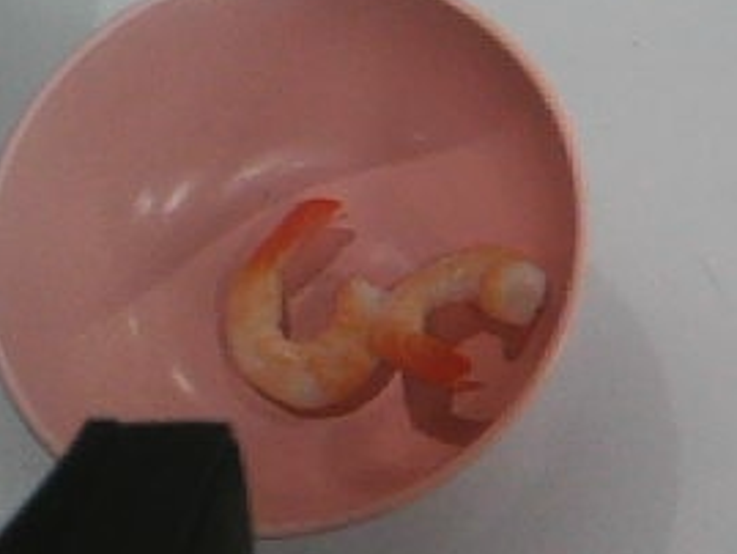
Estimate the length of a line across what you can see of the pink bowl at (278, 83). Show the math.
Real size ~ 13.4 cm
Edges: (15, 129), (558, 341)
Apparent size = sqrt((558 - 15)**2 + (341 - 129)**2) = 583 px
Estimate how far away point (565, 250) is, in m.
0.310
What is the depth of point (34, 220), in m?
0.315
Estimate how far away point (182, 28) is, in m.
0.331
